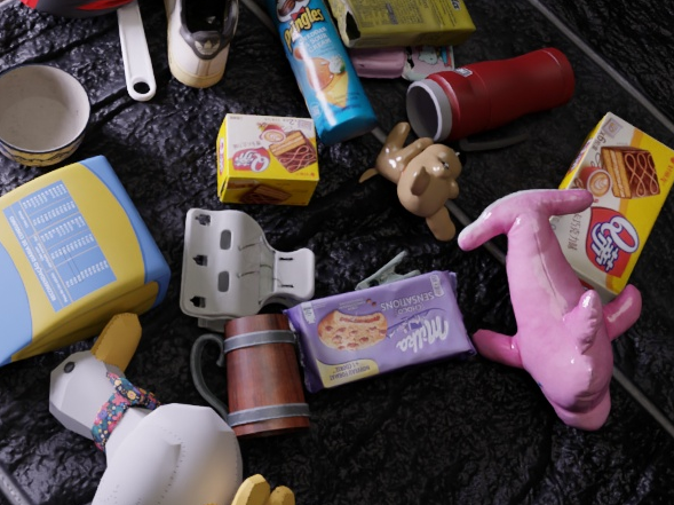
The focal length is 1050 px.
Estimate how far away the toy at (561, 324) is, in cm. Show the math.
Endpoints: (570, 189), (571, 427)
Actual size ≈ 25.0 cm
Size in the image = √((571 - 570)² + (427 - 189)²) = 238 px
Distance = focal length · actual size / size in the image = 1050 · 25.0 / 238 = 110.3 cm
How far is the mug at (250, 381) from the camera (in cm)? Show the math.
Endpoints: (251, 315), (251, 436)
Actual size ≈ 12.2 cm
Size in the image = 436 - 315 = 121 px
Distance = focal length · actual size / size in the image = 1050 · 12.2 / 121 = 105.9 cm
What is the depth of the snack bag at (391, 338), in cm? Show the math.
Endpoints: (300, 349), (460, 308)
Actual size ≈ 17.5 cm
Size in the image = √((460 - 300)² + (349 - 308)²) = 165 px
Distance = focal length · actual size / size in the image = 1050 · 17.5 / 165 = 111.4 cm
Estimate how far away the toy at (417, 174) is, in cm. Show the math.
Endpoints: (366, 169), (455, 235)
Actual size ≈ 12.7 cm
Size in the image = √((455 - 366)² + (235 - 169)²) = 111 px
Distance = focal length · actual size / size in the image = 1050 · 12.7 / 111 = 120.1 cm
